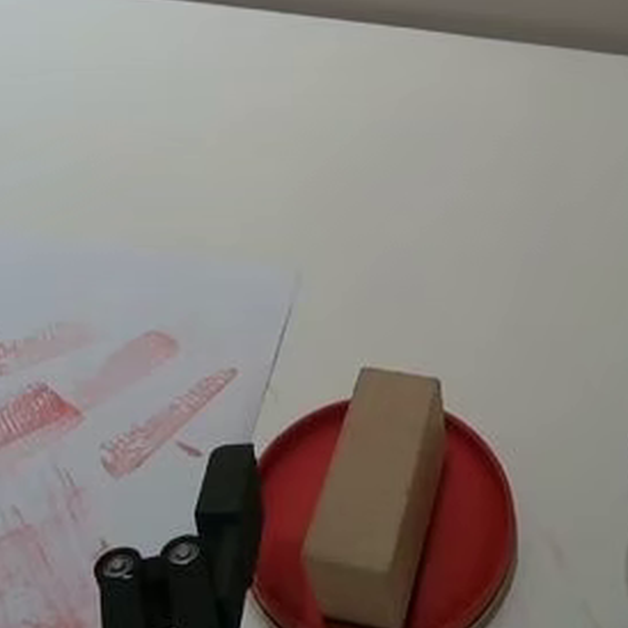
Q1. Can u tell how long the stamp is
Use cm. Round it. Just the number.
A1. 5

